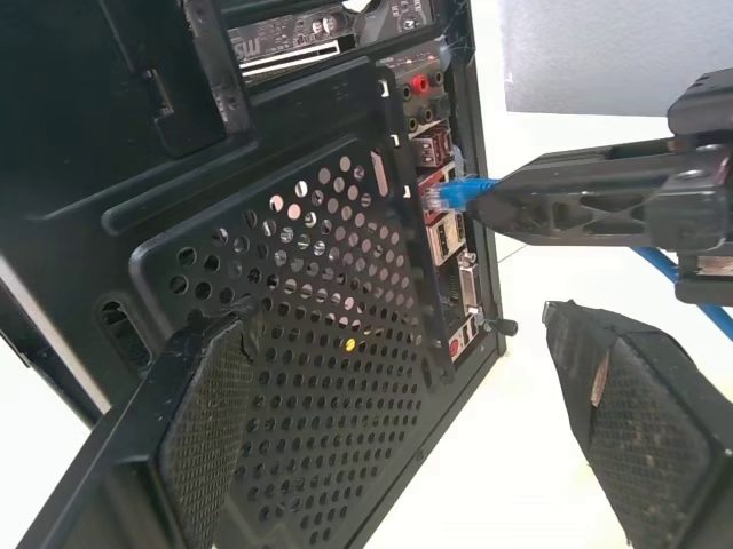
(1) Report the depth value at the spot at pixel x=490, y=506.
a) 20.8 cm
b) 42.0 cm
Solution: a) 20.8 cm
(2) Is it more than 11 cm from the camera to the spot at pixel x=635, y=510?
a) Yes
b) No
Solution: b) No
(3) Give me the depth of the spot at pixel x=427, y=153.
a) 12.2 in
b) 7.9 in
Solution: b) 7.9 in
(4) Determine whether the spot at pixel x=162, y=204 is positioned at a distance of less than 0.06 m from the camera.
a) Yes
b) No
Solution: b) No
